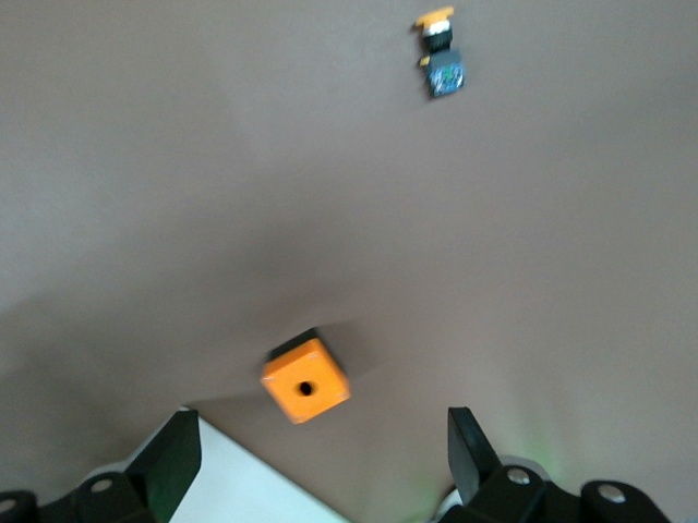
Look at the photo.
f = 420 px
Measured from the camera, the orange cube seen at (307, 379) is 0.496 m away.
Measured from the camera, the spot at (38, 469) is 0.579 m away.
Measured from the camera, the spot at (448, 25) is 0.416 m away.
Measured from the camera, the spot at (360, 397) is 0.582 m away.
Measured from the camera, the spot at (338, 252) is 0.513 m away.
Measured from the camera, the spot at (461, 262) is 0.529 m away.
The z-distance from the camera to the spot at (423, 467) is 0.633 m.
